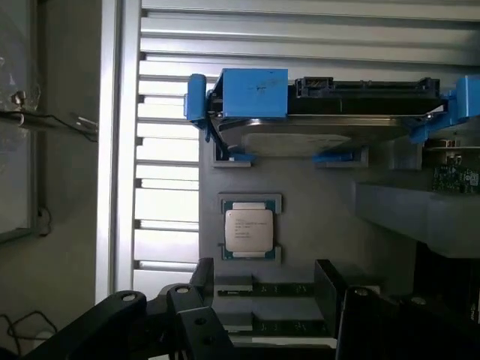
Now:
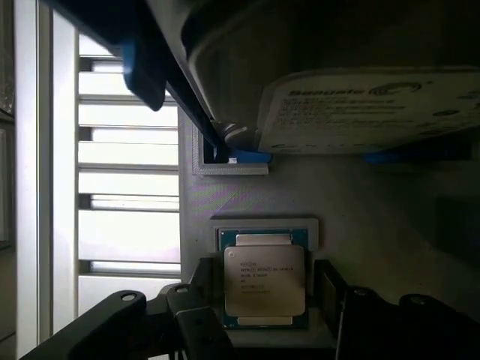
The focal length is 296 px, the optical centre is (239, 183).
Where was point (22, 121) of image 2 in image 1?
[101, 133]
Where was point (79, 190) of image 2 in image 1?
[136, 176]
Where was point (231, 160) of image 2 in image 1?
[230, 158]
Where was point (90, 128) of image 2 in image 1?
[143, 138]
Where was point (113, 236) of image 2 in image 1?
[157, 205]
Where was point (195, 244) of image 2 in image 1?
[208, 208]
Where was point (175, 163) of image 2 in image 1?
[196, 160]
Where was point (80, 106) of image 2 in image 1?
[138, 124]
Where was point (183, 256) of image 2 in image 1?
[200, 217]
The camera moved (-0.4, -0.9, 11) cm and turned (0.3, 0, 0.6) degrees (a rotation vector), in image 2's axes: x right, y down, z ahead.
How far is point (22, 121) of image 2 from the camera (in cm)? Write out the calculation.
Same point in image 1: (101, 133)
Lens distortion: small
Corrected for the turn = (101, 133) rotated by (-0.3, 0, -0.6) degrees = (101, 136)
Parallax in x = 101 - 22 = 79 px
Pixels from centre = 101 - 239 = -138 px
Depth = (focal length * move right - pixels from centre * move ahead) / parallax = (296 * (-0.4) - (-138) * 11) / 79 = (-118.4 - (-1518)) / 79 = 1399.6 / 79 = 17.7 cm
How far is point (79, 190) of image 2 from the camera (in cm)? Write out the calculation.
Same point in image 1: (136, 176)
Lens distortion: small
Corrected for the turn = (136, 176) rotated by (-0.3, 0, -0.6) degrees = (136, 179)
Parallax in x = 136 - 79 = 57 px
Pixels from centre = 136 - 239 = -103 px
Depth = (focal length * move right - pixels from centre * move ahead) / parallax = (296 * (-0.4) - (-103) * 11) / 57 = (-118.4 - (-1133)) / 57 = 1014.6 / 57 = 17.8 cm
